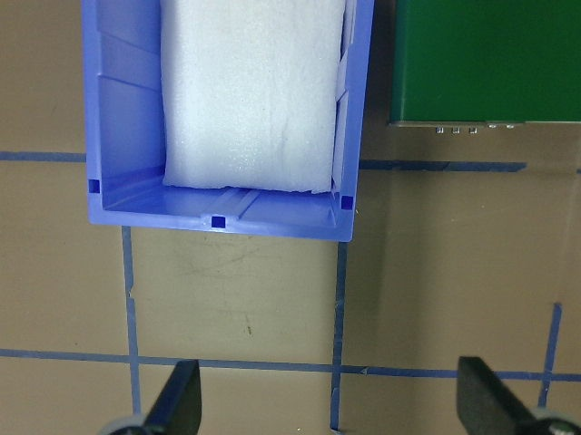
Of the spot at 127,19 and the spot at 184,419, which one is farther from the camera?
spot at 127,19
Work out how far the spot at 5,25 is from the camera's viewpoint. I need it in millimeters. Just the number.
432
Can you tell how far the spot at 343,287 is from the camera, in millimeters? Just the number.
489
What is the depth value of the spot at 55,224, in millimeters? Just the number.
487
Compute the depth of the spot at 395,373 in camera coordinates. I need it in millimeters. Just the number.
516
